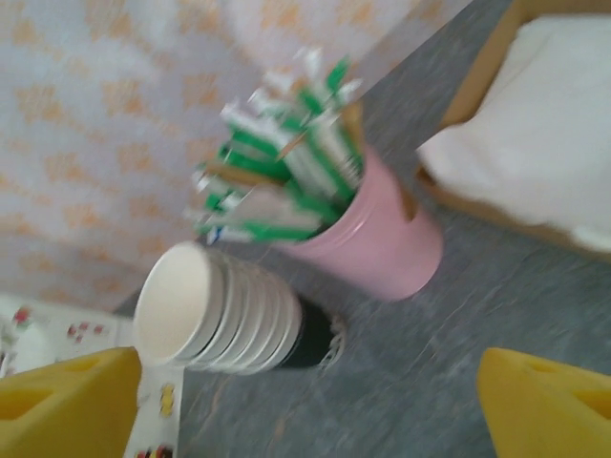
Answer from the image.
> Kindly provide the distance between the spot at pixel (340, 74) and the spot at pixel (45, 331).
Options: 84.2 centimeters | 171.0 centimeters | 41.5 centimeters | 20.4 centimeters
41.5 centimeters
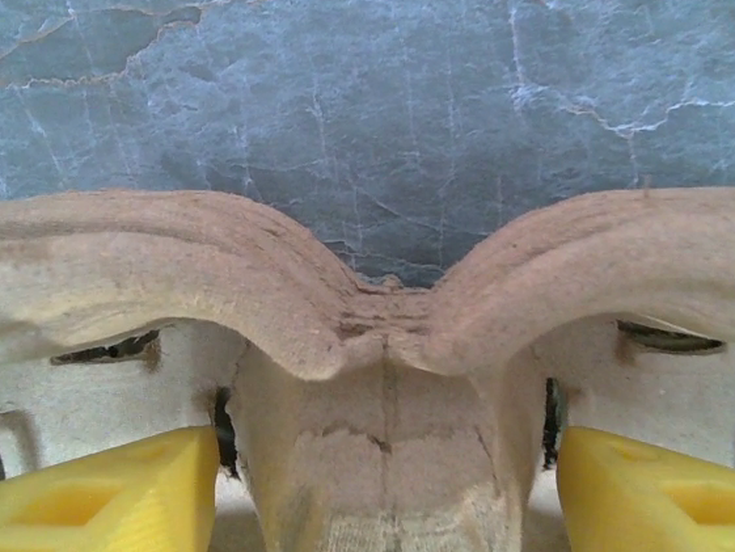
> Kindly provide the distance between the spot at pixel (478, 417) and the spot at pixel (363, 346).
1.9 centimeters
